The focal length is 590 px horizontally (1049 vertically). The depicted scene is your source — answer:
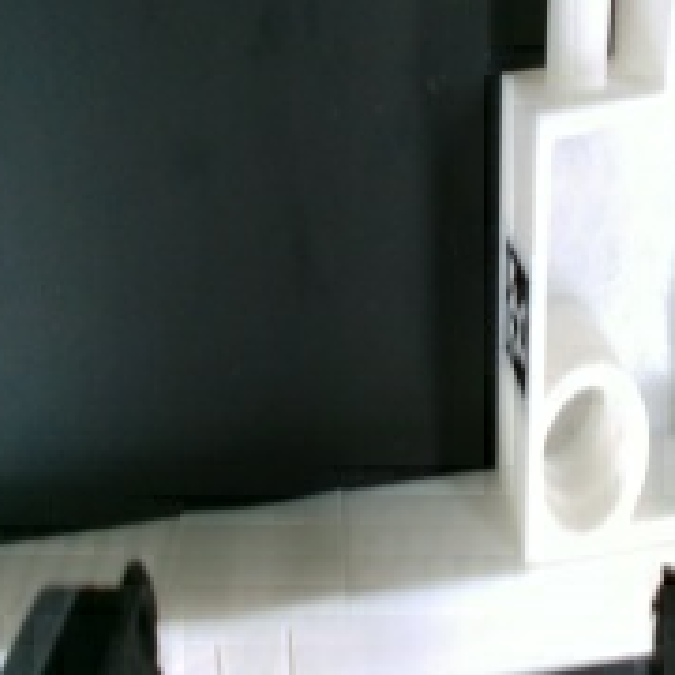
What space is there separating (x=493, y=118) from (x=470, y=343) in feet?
0.128

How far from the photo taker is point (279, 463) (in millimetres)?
187

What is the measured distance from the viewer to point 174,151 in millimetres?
165

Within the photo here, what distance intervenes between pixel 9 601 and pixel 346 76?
0.419ft

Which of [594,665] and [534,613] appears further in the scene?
[594,665]

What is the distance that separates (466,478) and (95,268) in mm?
117

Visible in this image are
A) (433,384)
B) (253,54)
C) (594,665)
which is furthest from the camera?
(594,665)

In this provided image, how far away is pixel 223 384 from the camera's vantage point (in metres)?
0.181

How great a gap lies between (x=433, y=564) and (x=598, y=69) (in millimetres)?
86

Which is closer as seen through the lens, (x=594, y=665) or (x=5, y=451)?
(x=5, y=451)

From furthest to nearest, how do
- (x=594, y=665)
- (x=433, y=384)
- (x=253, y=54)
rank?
(x=594, y=665) > (x=433, y=384) > (x=253, y=54)

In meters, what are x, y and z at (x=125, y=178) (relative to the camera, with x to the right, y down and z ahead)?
(-0.058, -0.025, 0.167)

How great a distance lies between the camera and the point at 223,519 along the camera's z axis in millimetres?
188

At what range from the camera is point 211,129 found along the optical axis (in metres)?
0.164

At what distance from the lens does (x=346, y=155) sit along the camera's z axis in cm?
16.6

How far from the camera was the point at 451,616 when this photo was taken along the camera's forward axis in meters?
0.165

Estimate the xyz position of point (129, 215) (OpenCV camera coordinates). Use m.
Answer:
(-0.058, -0.019, 0.169)

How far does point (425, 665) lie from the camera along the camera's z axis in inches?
6.61

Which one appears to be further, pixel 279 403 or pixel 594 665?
pixel 594 665

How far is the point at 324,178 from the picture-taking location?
16.7cm

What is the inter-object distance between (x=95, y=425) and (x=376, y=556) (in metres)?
0.087

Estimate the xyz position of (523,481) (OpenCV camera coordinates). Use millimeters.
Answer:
(51, 22, 161)

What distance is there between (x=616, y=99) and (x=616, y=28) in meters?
0.023
